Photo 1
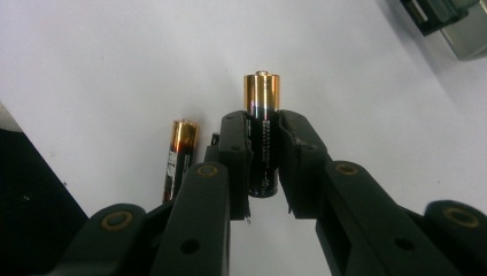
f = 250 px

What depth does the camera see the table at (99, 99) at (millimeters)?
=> I'd estimate 148 millimeters.
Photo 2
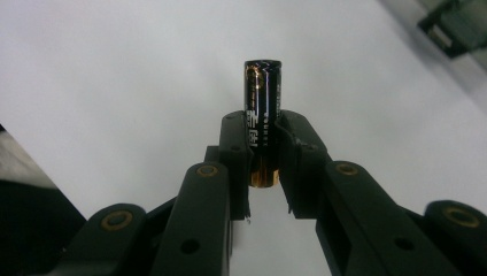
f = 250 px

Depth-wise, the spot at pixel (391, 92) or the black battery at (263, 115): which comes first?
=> The black battery at (263, 115) is closest.
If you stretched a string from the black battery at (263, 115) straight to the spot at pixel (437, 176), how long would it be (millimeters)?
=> ~114 millimeters
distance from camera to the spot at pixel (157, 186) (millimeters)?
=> It's 154 millimeters away.
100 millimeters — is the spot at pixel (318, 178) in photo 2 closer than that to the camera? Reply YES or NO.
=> YES
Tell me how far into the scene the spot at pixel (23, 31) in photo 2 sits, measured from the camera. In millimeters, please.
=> It's roughly 155 millimeters from the lens.
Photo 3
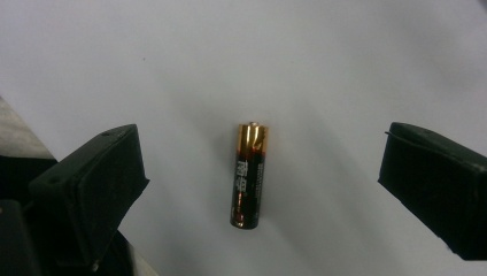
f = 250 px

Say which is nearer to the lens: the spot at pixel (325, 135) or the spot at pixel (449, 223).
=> Should be the spot at pixel (449, 223).
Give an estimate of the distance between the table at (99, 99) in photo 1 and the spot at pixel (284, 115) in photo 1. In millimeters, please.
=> Looks like 114 millimeters.
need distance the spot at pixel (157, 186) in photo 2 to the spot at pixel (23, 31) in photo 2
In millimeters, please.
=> Looks like 127 millimeters.
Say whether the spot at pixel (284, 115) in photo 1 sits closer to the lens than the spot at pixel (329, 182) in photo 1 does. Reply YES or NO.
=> NO
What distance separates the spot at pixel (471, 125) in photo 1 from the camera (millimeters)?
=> Roughly 138 millimeters.
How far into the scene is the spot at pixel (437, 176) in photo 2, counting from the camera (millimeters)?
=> 138 millimeters or so.
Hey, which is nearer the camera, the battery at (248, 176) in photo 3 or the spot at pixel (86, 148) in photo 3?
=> Closer: the spot at pixel (86, 148) in photo 3
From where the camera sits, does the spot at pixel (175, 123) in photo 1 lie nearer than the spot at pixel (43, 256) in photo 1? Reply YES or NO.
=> YES
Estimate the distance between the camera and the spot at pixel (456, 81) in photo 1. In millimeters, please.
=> Looks like 136 millimeters.
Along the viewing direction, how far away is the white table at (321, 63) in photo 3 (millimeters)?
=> Roughly 123 millimeters.
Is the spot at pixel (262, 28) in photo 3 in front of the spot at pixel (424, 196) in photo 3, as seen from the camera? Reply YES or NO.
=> NO
